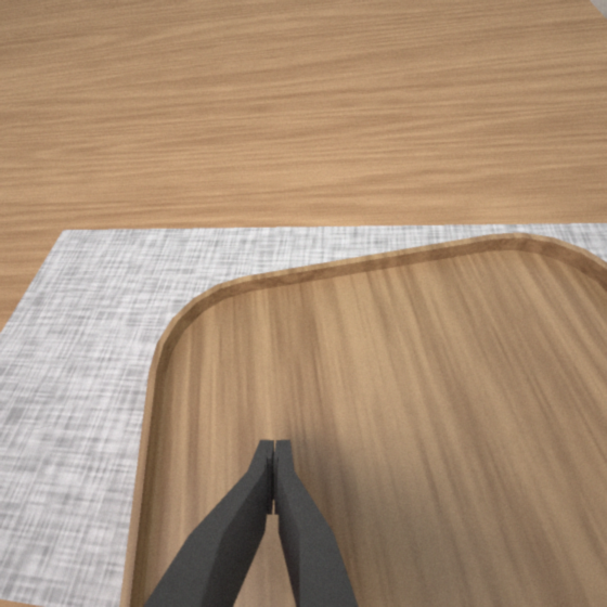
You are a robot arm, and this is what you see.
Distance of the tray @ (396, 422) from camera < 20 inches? Yes.
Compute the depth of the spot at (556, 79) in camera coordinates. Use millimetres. 328
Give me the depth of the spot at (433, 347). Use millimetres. 200
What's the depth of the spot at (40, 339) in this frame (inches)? 9.4
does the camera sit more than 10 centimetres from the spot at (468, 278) Yes.
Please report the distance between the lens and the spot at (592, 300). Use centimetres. 20.3
